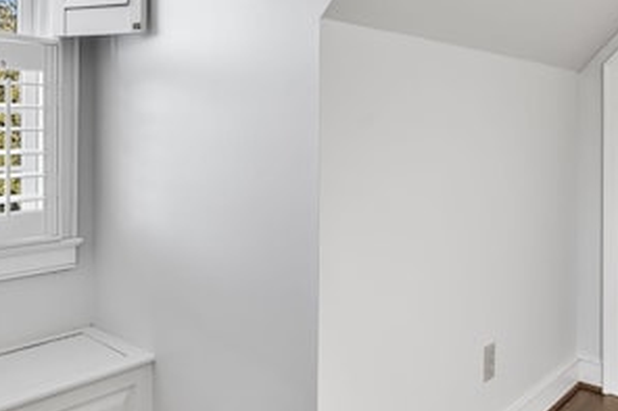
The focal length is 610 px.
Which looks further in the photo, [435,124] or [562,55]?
[562,55]

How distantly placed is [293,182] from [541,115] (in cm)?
138

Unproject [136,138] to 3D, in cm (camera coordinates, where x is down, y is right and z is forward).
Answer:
(-24, -61, 216)

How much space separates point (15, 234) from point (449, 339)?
156cm

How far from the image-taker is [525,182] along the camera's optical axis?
7.90 ft

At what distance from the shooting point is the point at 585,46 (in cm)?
256

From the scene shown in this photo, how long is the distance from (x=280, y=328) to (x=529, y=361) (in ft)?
4.31

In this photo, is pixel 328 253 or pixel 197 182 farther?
pixel 197 182

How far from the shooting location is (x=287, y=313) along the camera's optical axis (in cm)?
166

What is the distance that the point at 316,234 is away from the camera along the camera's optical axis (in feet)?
5.10

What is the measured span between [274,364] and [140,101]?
1.02 m

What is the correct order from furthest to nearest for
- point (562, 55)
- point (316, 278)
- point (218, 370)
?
1. point (562, 55)
2. point (218, 370)
3. point (316, 278)

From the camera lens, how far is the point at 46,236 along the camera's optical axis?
7.56ft

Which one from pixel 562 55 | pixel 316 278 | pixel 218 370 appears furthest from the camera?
pixel 562 55

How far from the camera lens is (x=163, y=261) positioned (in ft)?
6.80

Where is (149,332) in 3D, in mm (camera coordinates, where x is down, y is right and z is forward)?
(428, -546, 2163)

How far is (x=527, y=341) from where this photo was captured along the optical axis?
249 centimetres

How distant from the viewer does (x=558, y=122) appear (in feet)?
8.62

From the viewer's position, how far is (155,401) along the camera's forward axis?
2.15 metres

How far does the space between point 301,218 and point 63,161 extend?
46.5 inches

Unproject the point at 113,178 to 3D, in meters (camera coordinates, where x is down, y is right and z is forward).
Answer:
(-0.11, -0.73, 2.29)

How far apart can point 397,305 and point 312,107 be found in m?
0.66

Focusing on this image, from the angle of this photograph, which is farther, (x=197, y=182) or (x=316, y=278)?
(x=197, y=182)
